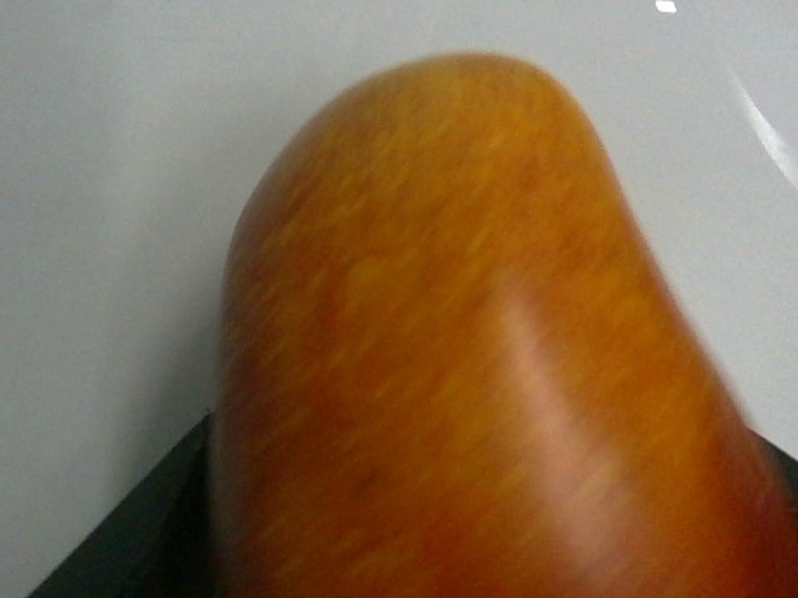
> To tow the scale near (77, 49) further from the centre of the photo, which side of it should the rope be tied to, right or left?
left
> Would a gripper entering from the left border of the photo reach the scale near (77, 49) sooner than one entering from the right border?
yes
